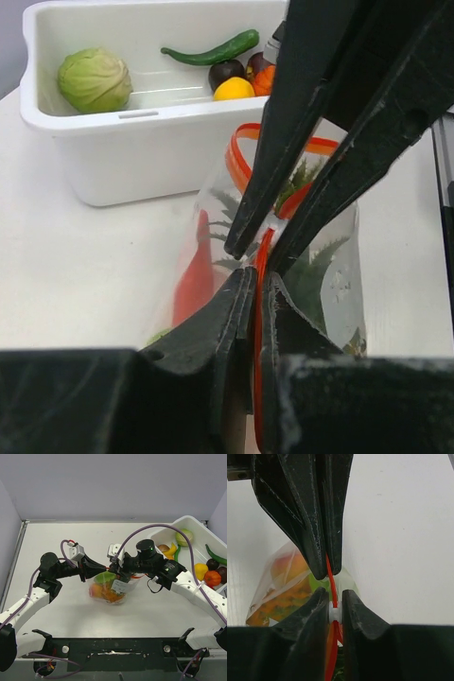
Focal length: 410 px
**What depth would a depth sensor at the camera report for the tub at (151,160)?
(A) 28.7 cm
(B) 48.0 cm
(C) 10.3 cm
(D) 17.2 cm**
B

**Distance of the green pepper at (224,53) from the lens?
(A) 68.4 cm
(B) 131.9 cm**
A

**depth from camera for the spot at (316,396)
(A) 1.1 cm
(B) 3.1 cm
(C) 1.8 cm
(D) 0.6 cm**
B

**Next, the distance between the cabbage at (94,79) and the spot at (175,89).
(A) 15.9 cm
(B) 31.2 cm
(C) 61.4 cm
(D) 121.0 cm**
A

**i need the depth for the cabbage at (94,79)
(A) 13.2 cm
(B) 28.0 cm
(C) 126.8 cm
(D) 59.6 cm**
D

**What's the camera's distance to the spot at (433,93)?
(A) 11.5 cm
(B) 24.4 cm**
A

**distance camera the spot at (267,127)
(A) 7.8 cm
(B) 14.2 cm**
B

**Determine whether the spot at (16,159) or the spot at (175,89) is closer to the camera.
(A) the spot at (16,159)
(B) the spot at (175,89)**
A

